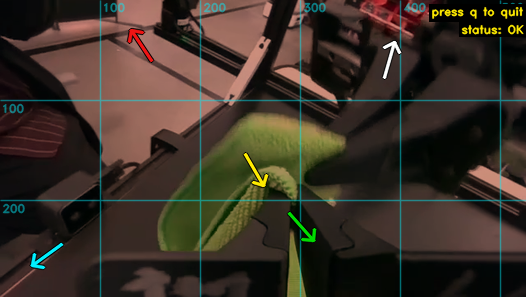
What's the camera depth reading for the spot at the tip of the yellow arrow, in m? 0.094
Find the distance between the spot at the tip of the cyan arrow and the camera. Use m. 0.233
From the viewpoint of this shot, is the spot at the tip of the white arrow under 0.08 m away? No
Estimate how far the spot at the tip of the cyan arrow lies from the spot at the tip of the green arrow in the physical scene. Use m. 0.282
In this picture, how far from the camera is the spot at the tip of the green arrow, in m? 0.073
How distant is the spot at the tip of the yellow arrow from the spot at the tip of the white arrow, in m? 0.098
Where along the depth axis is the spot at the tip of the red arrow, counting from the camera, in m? 2.383
